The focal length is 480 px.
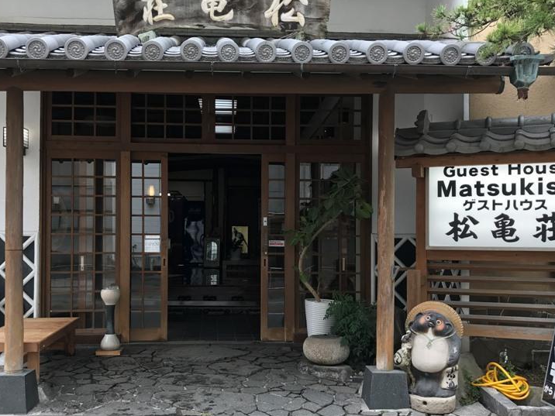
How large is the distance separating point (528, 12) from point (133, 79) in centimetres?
368

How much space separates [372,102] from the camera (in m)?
7.69

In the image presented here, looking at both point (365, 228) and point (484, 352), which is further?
point (365, 228)

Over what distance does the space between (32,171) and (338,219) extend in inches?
186

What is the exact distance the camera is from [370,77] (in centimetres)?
489

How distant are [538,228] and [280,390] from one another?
333cm

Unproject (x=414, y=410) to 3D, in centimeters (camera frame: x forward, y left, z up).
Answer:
(487, -138, -204)

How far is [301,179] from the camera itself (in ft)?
25.5

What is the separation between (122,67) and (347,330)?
3985mm

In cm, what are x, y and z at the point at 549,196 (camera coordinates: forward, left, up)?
(534, -289, 12)

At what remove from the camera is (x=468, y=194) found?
5.53m

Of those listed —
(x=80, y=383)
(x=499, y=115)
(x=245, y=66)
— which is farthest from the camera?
(x=499, y=115)

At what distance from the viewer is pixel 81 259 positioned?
7.39 metres

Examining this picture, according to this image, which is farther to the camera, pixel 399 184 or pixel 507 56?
pixel 399 184

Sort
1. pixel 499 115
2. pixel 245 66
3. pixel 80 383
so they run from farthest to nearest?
1. pixel 499 115
2. pixel 80 383
3. pixel 245 66

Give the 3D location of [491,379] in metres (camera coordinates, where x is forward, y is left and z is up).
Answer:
(5.37, -2.35, -1.90)

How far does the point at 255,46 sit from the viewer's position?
14.7ft

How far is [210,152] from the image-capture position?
25.0 ft

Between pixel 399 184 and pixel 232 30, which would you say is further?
pixel 399 184

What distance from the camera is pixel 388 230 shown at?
5.20 metres

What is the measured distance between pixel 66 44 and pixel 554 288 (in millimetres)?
5911

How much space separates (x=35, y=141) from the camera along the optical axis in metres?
7.10

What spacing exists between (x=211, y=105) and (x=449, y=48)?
4069 mm
